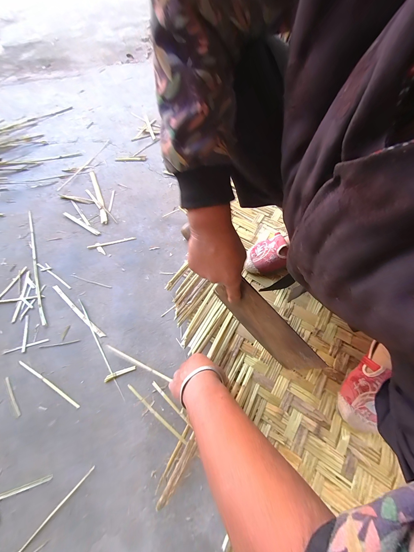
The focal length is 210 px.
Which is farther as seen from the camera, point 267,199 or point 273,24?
point 267,199

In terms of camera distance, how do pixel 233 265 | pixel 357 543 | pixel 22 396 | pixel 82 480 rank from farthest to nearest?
1. pixel 22 396
2. pixel 82 480
3. pixel 233 265
4. pixel 357 543

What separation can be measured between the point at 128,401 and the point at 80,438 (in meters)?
0.096

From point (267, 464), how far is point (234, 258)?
21.4 cm

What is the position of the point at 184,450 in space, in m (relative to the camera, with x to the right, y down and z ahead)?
(-0.037, 0.285, 0.342)

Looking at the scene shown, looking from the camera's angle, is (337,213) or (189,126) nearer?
(337,213)

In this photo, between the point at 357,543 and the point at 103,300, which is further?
the point at 103,300

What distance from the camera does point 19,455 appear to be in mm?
367

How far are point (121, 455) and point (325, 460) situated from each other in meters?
0.347

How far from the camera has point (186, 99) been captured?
0.206 metres

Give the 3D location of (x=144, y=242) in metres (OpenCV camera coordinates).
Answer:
(-0.178, -0.096, 0.600)

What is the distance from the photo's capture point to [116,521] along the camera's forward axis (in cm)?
32.6

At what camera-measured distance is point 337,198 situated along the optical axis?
113 mm

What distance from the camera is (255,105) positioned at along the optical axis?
266mm

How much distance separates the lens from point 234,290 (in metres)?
0.323

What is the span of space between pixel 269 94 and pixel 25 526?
0.715 metres

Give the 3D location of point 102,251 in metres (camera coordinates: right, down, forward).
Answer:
(-0.294, -0.068, 0.589)

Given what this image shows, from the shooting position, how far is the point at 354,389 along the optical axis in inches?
14.79

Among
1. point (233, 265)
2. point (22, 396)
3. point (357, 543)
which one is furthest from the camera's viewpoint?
point (22, 396)

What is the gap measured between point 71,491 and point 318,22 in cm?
61.0

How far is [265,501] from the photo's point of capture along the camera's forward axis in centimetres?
13.7

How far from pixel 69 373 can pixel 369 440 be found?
57.7cm

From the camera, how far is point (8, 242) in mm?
609
